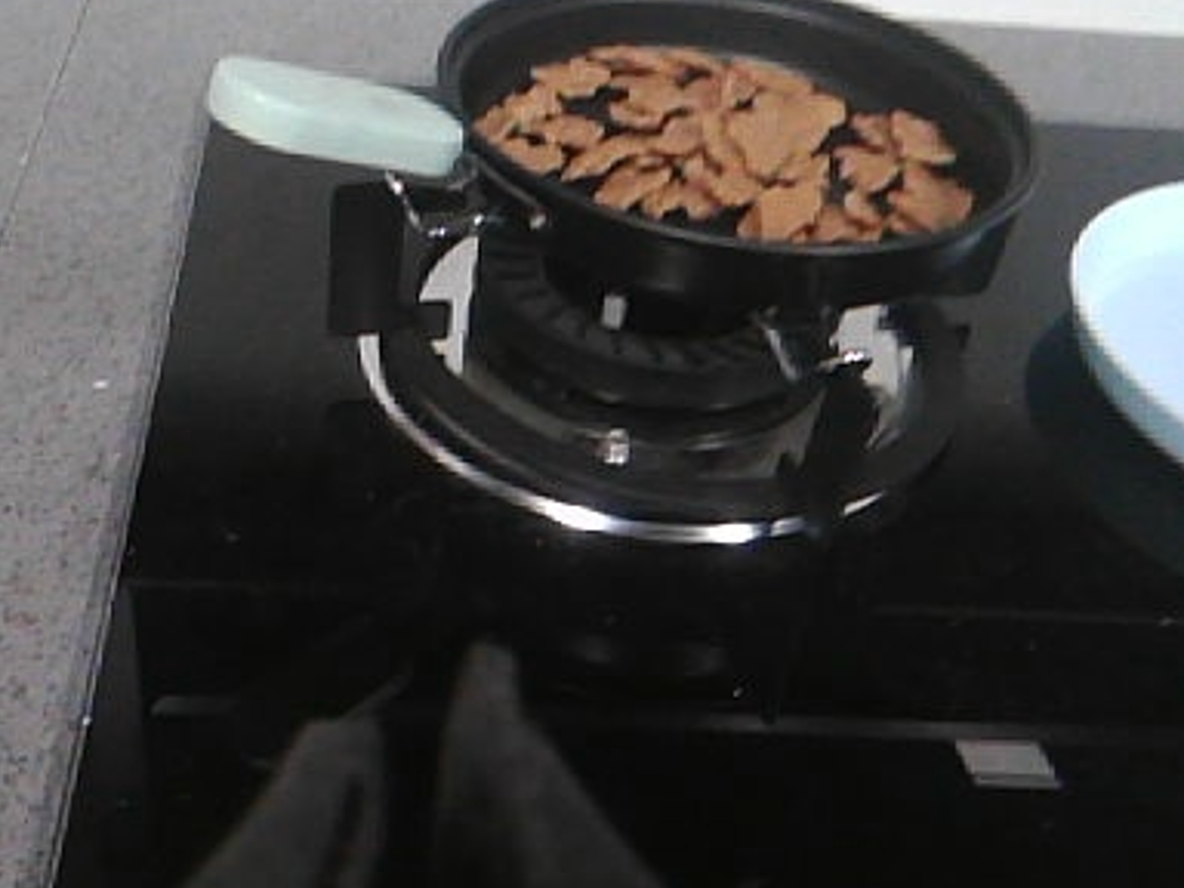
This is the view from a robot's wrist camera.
### If this photo were cropped to just its left half, would most of the pale handle survive the crop?
yes

### The pale handle should sit in the middle of the final image. Adding canvas is not allowed, only trimming: which side, right or left?
right

